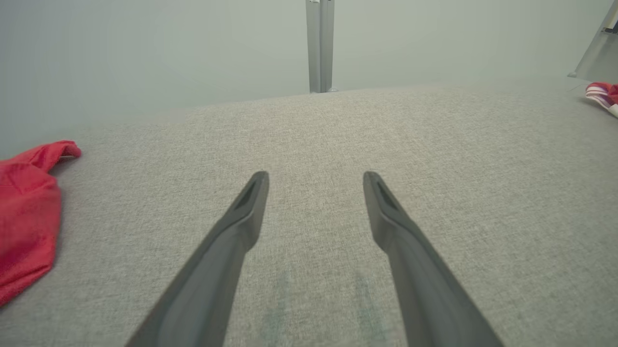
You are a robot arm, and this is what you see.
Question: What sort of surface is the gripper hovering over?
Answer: A flat, speckled light grey-beige surface

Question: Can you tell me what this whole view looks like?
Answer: Two dark grey gripper fingers reach in from the bottom over a wide, mostly empty surface. Pieces of cloth lie at the far left and far right, one plain red and one red with white. A pale backdrop rises behind, with a grey metal post near the middle and part of another at the upper right.

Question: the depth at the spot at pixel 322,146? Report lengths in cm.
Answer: 24cm

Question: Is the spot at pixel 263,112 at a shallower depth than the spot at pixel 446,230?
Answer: No

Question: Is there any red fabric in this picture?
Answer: Yes, there is red fabric lying near the left edge.

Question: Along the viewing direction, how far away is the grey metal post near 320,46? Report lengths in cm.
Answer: 63cm

